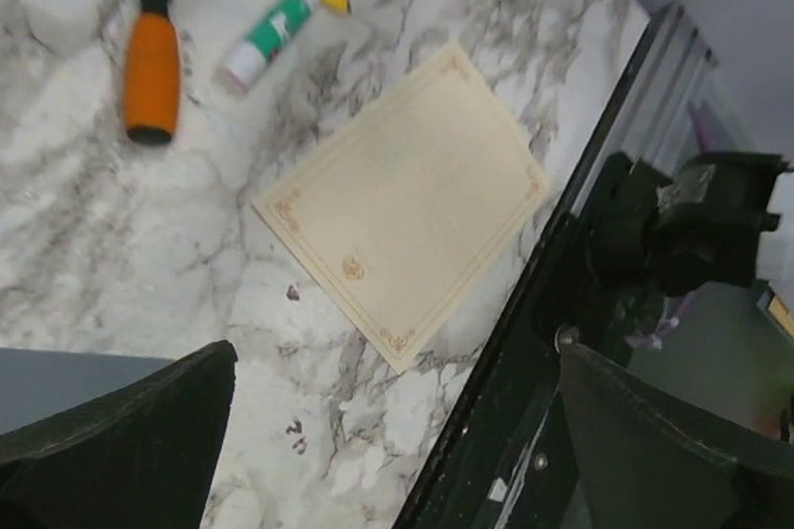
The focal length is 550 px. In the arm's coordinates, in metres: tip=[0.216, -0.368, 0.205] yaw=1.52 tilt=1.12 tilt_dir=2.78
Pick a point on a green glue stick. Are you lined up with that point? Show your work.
Green glue stick: at (247, 60)
Where the gripper would land if it went straight down: (228, 365)
Error right in the picture ~ -0.005 m, after correcting for the viewing angle (in raw pixels, the point is right of the landing spot)
Error up in the picture ~ 0.169 m
Picture right, in the arm's axes = (cos(yaw), sin(yaw)) = (cos(1.52), sin(1.52)) = (0.051, 0.999)
Picture up, in the arm's axes = (-sin(yaw), cos(yaw)) = (-0.999, 0.051)
Move = error right * picture right + error up * picture up = -0.005 * (0.051, 0.999) + 0.169 * (-0.999, 0.051) = (-0.169, 0.004) m
Goal = tip + move = (0.216, -0.368) + (-0.169, 0.004) = (0.047, -0.364) m
Length of the move = sqrt((-0.169)**2 + 0.004**2) = 0.169 m
Lined up (within 0.02 m)? 0.169 >= 0.02, so no
